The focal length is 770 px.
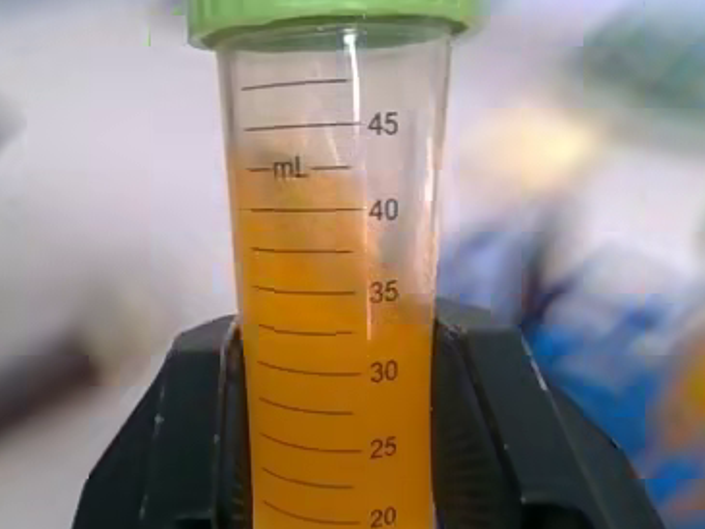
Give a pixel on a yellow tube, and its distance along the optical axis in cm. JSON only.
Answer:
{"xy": [337, 363], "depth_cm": 8.9}

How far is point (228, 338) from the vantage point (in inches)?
3.75

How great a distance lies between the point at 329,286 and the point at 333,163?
14mm

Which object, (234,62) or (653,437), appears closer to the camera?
(234,62)

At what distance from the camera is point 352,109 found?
8.3cm

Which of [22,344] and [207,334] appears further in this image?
[22,344]

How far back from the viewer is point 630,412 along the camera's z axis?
0.801 feet

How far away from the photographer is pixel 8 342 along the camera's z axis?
1.027ft

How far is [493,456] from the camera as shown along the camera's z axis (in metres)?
0.071

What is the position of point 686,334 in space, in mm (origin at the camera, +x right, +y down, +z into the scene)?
(110, 24, 265)

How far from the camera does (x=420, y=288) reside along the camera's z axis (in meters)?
0.091

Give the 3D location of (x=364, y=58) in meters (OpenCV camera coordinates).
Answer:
(0.001, -0.021, 0.082)

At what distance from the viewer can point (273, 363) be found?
91 millimetres

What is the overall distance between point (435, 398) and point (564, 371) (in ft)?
0.562

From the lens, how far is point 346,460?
9.2cm

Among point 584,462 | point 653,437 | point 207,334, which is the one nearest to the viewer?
point 584,462
